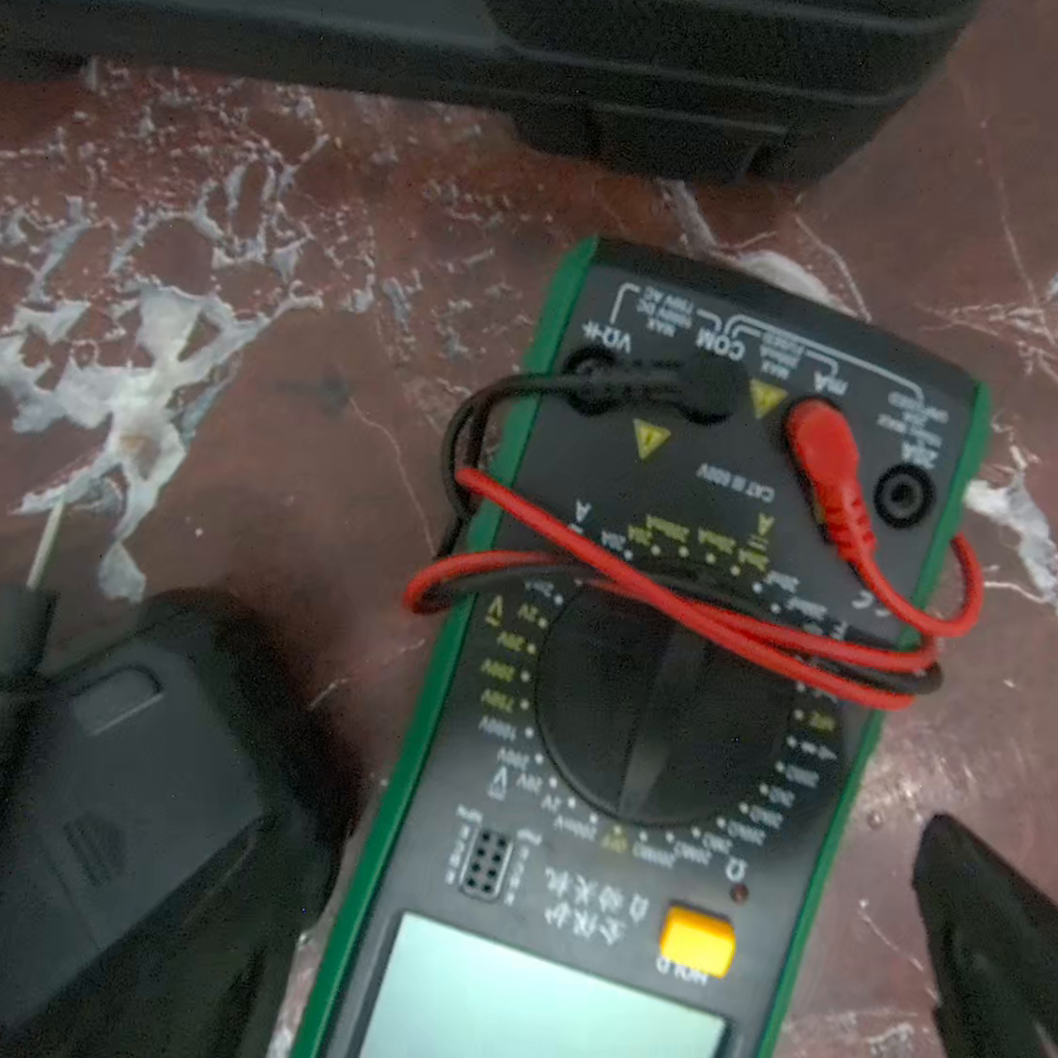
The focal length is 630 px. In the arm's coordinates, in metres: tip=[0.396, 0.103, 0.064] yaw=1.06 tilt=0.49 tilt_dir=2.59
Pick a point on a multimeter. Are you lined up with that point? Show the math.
Multimeter: pixel (583, 899)
Where the gripper would land: (604, 794)
Gap right in the image: about -0.004 m
Gap up in the image: about -0.019 m
Image right, in the arm's axes = (cos(yaw), sin(yaw)) = (cos(1.06), sin(1.06)) = (0.489, 0.872)
Image up, in the arm's axes = (-sin(yaw), cos(yaw)) = (-0.872, 0.489)
Move = gap right * image right + gap up * image up = -0.004 * (0.489, 0.872) + (-0.019) * (-0.872, 0.489) = (0.015, -0.013) m
Target = tip + move = (0.396, 0.103) + (0.015, -0.013) = (0.411, 0.090) m
Length of the move = sqrt(0.015^2 + (-0.013)^2) = 0.01985 m
Lined up (within 0.02 m)? 0.01985 < 0.02, so yes
